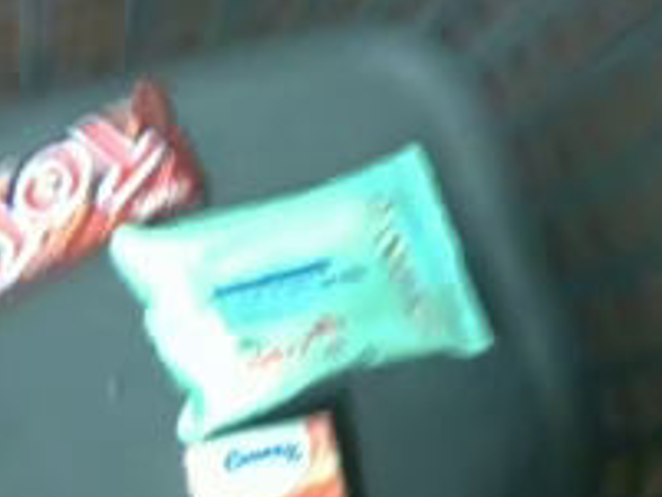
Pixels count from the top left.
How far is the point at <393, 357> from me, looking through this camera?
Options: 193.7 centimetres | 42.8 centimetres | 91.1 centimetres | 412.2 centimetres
42.8 centimetres
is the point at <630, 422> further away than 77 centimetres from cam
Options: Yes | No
No
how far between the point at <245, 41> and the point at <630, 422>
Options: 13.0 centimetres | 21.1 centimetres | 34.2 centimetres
21.1 centimetres
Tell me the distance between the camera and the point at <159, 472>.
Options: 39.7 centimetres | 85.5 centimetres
39.7 centimetres
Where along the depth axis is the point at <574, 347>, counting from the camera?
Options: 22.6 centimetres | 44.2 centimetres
44.2 centimetres
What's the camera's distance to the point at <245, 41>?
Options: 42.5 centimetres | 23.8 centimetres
42.5 centimetres
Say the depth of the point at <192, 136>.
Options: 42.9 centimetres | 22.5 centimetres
42.9 centimetres
